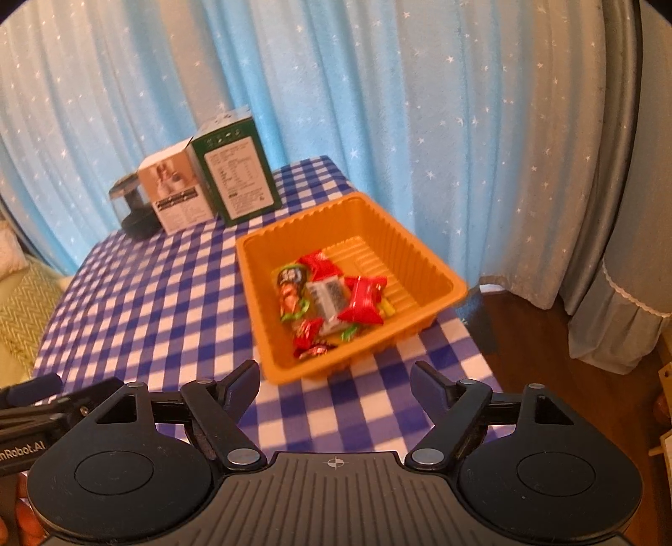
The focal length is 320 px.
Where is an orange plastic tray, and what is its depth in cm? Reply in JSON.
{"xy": [360, 237], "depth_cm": 50.0}
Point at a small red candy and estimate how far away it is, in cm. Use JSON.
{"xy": [309, 326], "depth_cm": 35.7}
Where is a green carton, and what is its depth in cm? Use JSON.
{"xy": [227, 150], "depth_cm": 52.0}
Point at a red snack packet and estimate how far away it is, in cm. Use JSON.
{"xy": [365, 289], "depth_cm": 35.6}
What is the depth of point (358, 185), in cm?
95.1
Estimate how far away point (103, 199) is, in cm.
94.8
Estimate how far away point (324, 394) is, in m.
0.32
